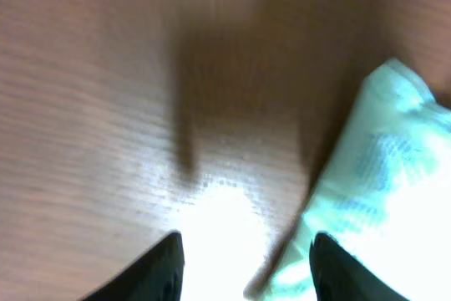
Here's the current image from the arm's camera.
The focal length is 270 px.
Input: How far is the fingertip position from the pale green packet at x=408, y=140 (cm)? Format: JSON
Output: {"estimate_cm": 7.2}
